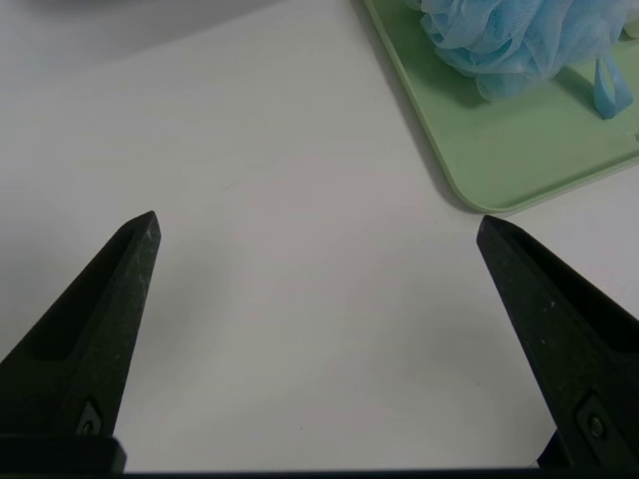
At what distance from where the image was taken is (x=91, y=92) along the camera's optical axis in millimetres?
321

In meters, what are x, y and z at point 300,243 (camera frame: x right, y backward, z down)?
(-0.014, -0.311, 0.003)

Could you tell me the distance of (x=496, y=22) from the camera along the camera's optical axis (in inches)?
10.83

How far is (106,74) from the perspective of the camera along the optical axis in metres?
0.324

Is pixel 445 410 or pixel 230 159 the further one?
pixel 230 159

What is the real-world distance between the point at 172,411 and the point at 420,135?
26.8 centimetres

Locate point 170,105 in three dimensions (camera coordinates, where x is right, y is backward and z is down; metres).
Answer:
(-0.115, -0.323, -0.103)

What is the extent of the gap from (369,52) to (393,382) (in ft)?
0.818

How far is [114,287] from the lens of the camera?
86mm

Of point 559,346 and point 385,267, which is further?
point 385,267

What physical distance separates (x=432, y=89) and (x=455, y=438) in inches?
9.95

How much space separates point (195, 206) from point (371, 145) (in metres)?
0.139

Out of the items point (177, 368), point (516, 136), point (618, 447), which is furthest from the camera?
point (516, 136)

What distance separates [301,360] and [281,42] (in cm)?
24.4

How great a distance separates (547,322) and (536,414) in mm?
250

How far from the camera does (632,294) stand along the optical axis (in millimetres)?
320

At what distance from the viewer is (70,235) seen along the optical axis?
301mm

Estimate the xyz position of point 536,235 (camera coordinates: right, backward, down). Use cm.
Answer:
(15.7, -32.3, -0.3)

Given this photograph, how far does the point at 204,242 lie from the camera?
1.005 feet

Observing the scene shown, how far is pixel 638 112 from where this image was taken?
1.126 ft

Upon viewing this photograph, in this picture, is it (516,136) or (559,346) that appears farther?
(516,136)

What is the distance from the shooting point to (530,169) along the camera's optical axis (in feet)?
1.082

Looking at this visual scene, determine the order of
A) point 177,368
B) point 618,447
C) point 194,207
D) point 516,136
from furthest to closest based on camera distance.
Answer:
point 516,136 > point 194,207 > point 177,368 > point 618,447
